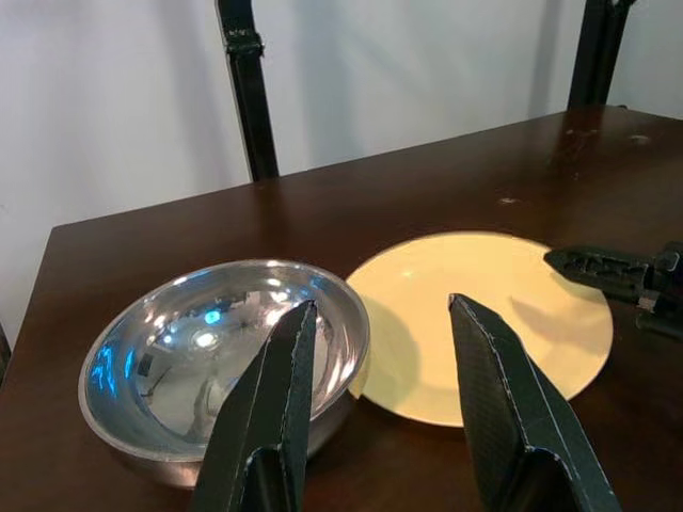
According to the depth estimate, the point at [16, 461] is 11.1 inches from the camera.
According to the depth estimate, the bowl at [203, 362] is 11.5 inches from the camera.
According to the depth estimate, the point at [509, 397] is 2.9 inches from the camera.
